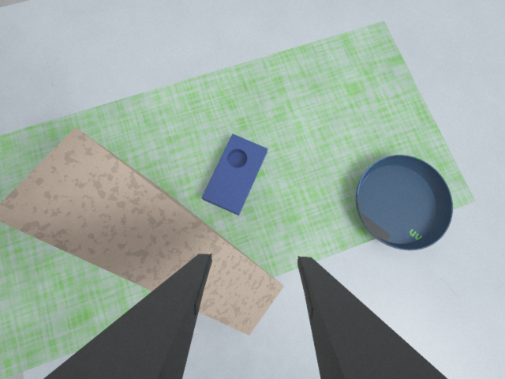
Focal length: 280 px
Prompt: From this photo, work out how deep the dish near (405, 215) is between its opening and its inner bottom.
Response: 1.3 cm

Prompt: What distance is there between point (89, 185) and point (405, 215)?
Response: 24.9 cm

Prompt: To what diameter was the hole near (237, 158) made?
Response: 1.8 cm

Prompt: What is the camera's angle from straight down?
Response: 12 deg

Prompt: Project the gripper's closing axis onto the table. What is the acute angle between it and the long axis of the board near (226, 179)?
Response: 68 deg

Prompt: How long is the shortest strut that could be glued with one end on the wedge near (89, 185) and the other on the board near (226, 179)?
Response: 1.5 cm

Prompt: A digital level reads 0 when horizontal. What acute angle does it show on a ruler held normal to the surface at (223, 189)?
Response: 90 deg

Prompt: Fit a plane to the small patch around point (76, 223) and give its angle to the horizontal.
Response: 45 deg

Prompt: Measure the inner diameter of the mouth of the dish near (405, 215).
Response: 8.1 cm

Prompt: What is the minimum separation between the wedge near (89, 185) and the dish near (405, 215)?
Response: 8.6 cm

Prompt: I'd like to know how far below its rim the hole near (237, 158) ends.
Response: 0.9 cm

